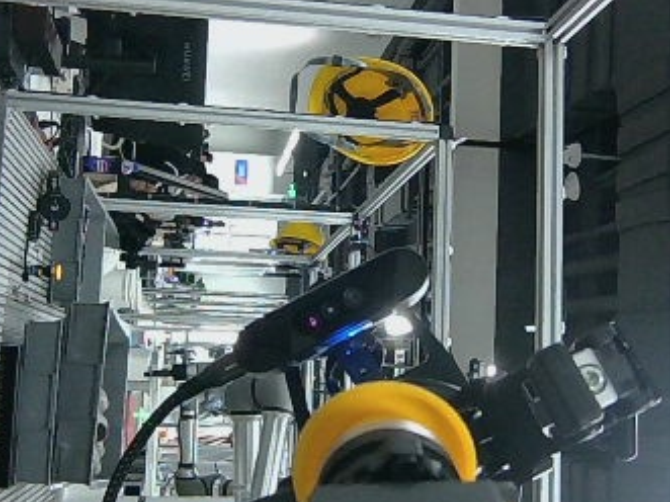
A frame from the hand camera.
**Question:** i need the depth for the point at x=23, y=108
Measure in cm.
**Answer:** roughly 185.8 cm

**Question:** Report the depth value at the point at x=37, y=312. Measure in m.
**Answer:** roughly 2.190 m

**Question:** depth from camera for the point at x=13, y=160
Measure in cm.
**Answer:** roughly 193.2 cm

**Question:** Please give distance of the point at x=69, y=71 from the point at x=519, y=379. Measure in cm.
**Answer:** roughly 218.0 cm

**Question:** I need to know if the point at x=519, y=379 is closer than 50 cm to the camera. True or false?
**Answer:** true

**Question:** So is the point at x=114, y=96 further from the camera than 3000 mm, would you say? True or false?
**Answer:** false

